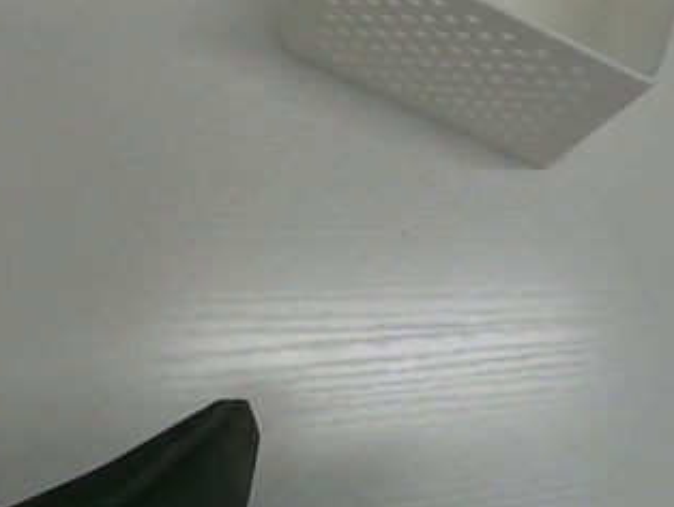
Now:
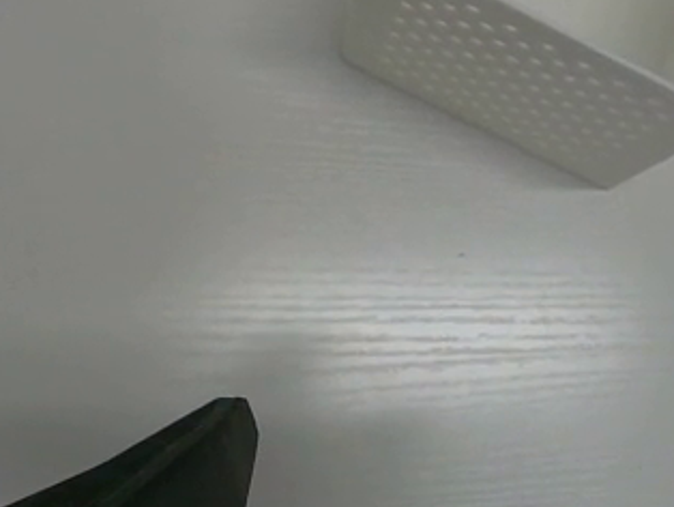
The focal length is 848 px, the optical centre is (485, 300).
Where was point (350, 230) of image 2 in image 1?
[293, 213]
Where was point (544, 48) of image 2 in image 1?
[470, 20]
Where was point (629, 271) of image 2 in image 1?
[567, 250]
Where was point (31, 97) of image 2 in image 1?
out of view
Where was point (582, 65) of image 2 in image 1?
[507, 36]
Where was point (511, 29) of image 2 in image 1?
[438, 2]
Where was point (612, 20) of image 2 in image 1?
[544, 12]
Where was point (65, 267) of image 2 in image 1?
[8, 250]
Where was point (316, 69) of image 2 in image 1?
[257, 58]
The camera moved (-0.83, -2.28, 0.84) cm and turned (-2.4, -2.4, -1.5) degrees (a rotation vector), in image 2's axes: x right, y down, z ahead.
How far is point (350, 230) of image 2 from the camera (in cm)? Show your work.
Same point in image 1: (293, 213)
Lens distortion: small
With the camera's turn undone = (293, 213) rotated by (2.4, 2.4, 1.5) degrees = (332, 173)
Parallax in y = 173 - 230 = -57 px
Pixels from centre = 173 - 300 = -127 px
Depth = (focal length · move down - pixels from centre · move ahead) / parallax = (848 · (-2.28) - (-127) · 0.84) / (-57) = (-1933.44 - (-106.68)) / (-57) = -1826.76 / (-57) = 32.0 cm
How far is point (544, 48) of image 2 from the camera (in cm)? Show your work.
Same point in image 1: (470, 20)
Lens distortion: small
With the camera's turn undone = (470, 20) rotated by (2.4, 2.4, 1.5) degrees = (513, -20)
Parallax in y = -20 - 48 = -68 px
Pixels from centre = -20 - 300 = -320 px
Depth = (focal length · move down - pixels from centre · move ahead) / parallax = (848 · (-2.28) - (-320) · 0.84) / (-68) = (-1933.44 - (-268.8)) / (-68) = -1664.64 / (-68) = 24.5 cm
